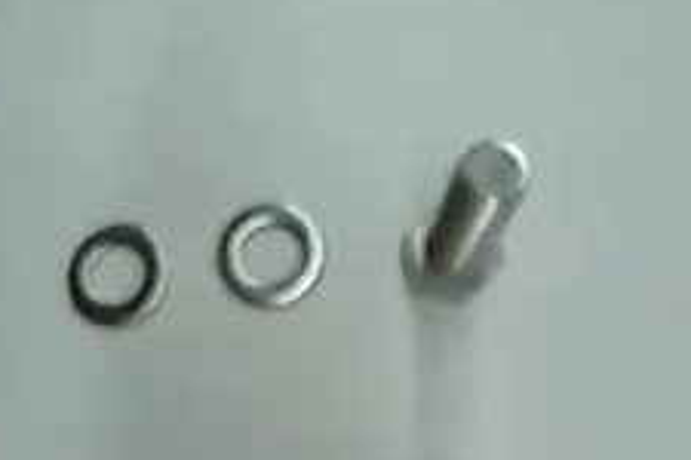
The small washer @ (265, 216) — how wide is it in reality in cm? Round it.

approx. 3 cm

